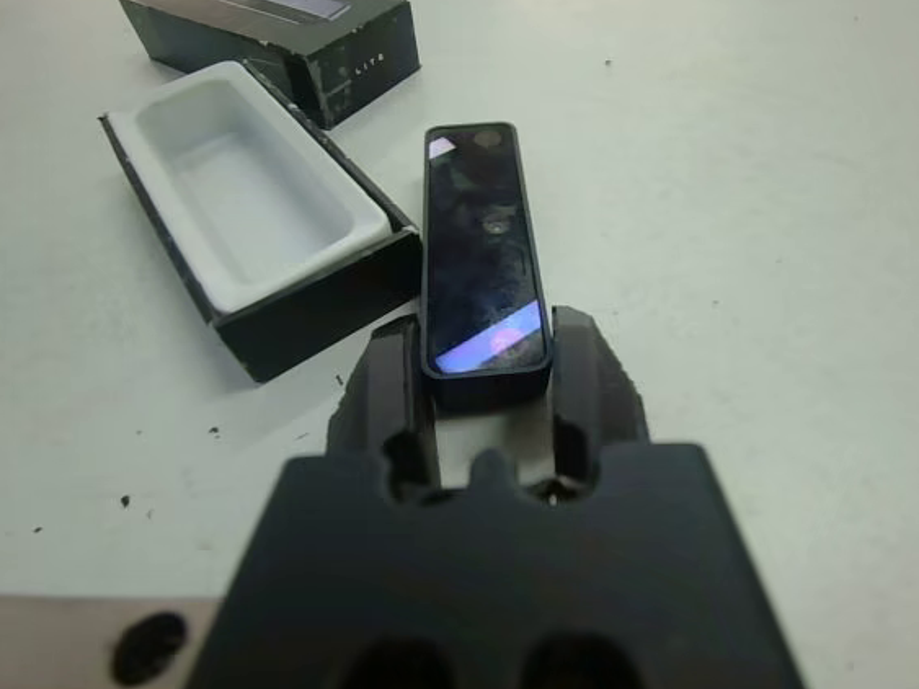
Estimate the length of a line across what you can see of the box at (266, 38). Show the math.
Physical span ≈ 14.7 cm
Endpoints: (122, 2), (410, 74)
Apparent span = √((410 - 122)² + (74 - 2)²) = 297 px
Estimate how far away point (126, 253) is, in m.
0.166
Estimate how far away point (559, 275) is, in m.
0.155
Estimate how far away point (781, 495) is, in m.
0.116
